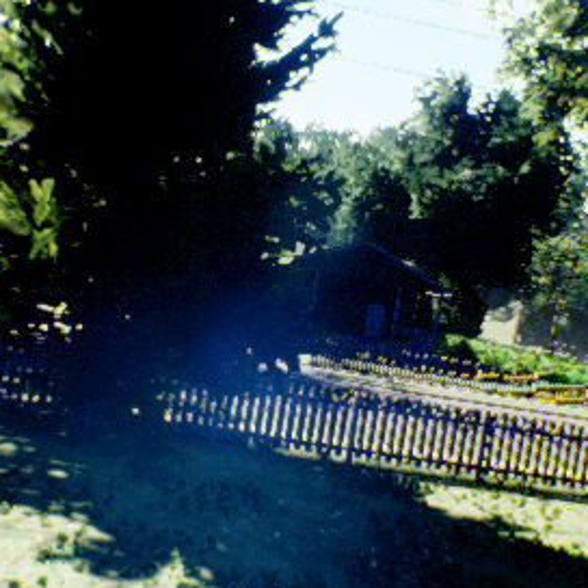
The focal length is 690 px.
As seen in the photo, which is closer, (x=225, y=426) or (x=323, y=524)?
(x=323, y=524)

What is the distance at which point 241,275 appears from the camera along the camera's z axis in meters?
10.5

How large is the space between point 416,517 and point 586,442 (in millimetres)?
5228

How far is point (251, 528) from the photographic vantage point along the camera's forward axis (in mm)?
8369

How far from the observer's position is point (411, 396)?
24799 millimetres

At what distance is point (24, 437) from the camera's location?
10.7 metres

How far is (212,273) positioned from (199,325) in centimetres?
89

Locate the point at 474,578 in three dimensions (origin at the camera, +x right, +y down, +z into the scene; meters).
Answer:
(2.07, 3.25, 7.97)

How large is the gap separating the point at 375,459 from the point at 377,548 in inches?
178

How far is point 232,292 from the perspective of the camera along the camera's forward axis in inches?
438

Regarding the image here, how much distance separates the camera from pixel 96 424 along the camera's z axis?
11126mm

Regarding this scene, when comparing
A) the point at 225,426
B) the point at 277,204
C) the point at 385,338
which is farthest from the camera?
the point at 385,338

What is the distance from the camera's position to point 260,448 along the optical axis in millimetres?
12642

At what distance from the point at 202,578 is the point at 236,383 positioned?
5.18 meters

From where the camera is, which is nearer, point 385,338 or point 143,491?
point 143,491

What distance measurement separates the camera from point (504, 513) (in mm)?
11009

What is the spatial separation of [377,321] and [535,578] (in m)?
37.6

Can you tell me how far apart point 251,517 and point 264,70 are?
24.0 feet

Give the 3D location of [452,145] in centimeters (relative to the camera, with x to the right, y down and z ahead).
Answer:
(1276, -1193, 5559)

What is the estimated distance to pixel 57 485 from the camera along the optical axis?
8755 mm

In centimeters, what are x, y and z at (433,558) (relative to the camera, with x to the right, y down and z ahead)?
(166, 316, 831)

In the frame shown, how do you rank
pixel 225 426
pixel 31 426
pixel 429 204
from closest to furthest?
pixel 31 426, pixel 225 426, pixel 429 204
